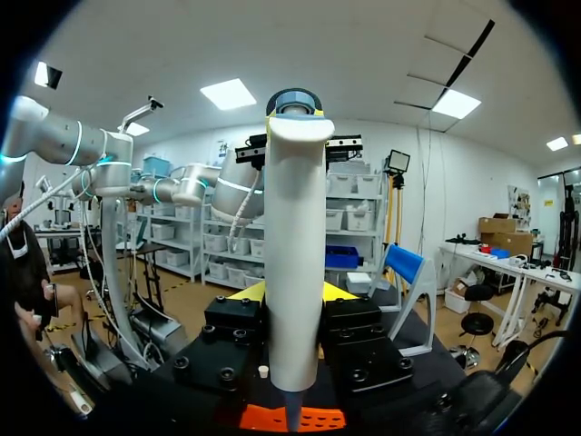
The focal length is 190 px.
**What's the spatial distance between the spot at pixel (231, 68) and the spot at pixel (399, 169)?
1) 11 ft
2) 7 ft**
2

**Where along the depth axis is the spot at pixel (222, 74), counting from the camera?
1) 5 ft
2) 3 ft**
1

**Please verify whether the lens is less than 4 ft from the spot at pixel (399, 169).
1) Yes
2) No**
2

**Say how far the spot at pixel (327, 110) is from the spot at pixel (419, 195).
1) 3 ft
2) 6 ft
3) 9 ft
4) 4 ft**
2

